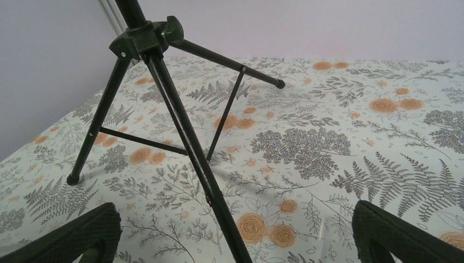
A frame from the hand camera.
(1) how should u move the fingers to reach the black tripod leg near 121,65 (side, height, depth)
Answer in mm.
Solution: 127 millimeters left, 30 millimeters up, 185 millimeters forward
(2) How do I get my jaws over to the black tripod music stand near 142,43? Need all three directions. Answer in mm.
Solution: 88 millimeters left, 54 millimeters up, 152 millimeters forward
